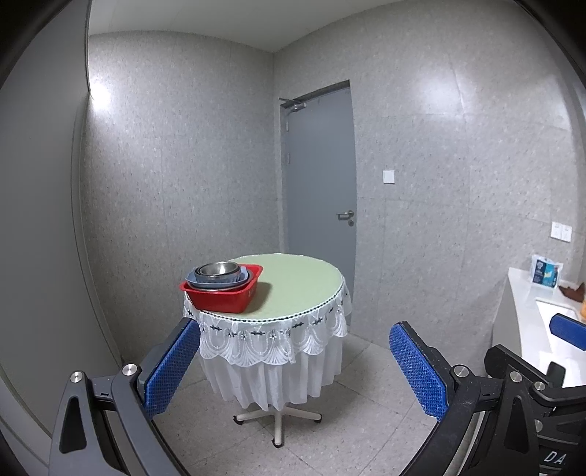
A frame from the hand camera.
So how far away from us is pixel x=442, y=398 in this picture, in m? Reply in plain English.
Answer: It's about 0.055 m away.
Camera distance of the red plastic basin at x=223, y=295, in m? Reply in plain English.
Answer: Looks like 0.518 m.
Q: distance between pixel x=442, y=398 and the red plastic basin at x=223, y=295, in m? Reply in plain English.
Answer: I get 0.517 m.
